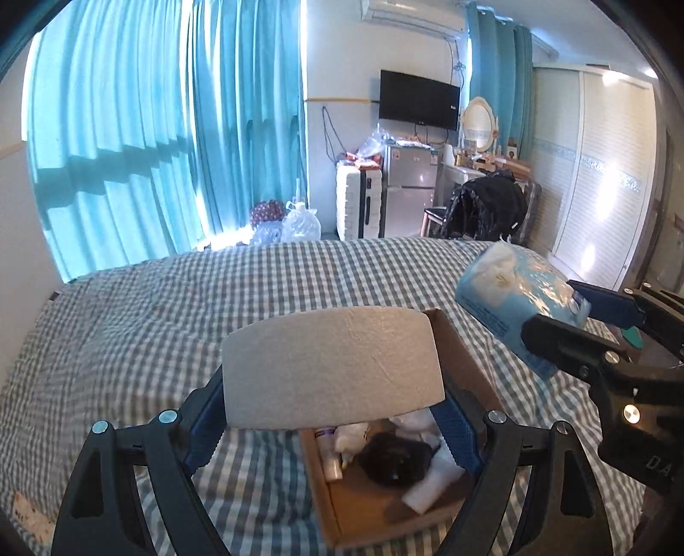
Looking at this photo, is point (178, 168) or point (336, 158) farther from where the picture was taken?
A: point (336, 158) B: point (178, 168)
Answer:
A
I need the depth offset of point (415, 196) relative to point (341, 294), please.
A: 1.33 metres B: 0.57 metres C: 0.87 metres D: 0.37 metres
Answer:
A
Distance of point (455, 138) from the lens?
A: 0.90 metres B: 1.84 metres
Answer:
B
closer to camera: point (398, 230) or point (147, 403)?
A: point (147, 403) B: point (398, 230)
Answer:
A
